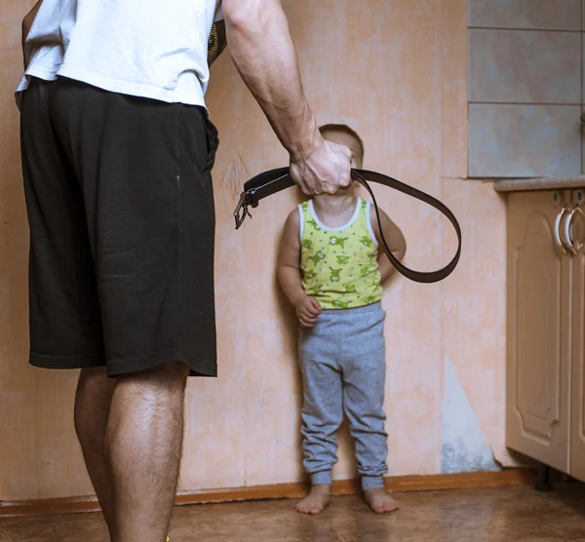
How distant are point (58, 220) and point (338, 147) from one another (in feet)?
1.43

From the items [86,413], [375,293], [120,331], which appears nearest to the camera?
[120,331]

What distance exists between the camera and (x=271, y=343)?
2.32 m

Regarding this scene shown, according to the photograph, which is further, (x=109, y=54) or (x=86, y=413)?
(x=86, y=413)

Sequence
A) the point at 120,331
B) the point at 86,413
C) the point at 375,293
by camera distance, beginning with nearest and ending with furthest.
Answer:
1. the point at 120,331
2. the point at 86,413
3. the point at 375,293

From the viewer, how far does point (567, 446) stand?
215 cm

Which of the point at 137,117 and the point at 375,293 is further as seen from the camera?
the point at 375,293

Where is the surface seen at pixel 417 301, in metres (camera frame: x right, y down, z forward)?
(0.35, 0.09, 2.39)

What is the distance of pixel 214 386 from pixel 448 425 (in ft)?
2.25

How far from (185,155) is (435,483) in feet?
5.17

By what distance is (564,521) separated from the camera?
6.91 feet

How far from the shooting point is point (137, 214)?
3.69 feet

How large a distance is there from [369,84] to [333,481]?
3.62 feet

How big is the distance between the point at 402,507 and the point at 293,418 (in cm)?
37

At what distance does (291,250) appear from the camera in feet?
7.36

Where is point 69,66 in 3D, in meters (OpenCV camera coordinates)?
(-0.30, -0.27, 1.13)

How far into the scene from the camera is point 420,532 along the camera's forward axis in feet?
6.70

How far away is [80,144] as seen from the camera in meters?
1.14

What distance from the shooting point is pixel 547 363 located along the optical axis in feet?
7.36

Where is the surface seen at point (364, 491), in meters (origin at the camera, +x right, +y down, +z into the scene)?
(0.19, 0.59, 2.27)

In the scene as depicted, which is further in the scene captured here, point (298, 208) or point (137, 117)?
point (298, 208)

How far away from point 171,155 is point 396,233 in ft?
3.97

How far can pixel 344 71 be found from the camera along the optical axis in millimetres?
2318
